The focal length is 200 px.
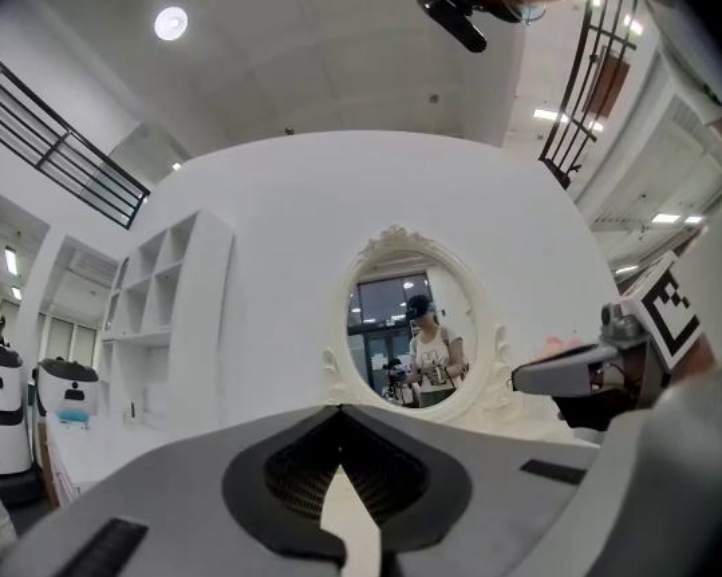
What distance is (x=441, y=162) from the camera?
1.003 meters

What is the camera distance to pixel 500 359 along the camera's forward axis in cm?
57.0

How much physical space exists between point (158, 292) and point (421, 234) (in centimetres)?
122.8

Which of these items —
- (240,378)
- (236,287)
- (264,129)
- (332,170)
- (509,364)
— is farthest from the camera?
(264,129)

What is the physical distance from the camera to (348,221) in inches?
36.63

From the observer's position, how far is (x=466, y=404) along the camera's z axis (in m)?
0.532

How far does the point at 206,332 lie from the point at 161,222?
5.472 feet

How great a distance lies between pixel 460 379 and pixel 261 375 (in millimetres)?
737

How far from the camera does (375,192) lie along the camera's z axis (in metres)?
0.981

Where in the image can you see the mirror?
(411, 340)

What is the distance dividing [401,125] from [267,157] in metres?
4.124

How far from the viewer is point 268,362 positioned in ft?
2.388

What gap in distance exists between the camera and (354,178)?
105.3 centimetres

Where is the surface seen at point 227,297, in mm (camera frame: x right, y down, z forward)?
(-667, 41, 879)

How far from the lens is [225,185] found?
1327 millimetres

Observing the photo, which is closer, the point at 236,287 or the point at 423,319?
the point at 423,319

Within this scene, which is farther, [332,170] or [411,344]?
[332,170]

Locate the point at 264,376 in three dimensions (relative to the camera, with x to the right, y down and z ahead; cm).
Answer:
(-38.1, 35.5, 70.6)
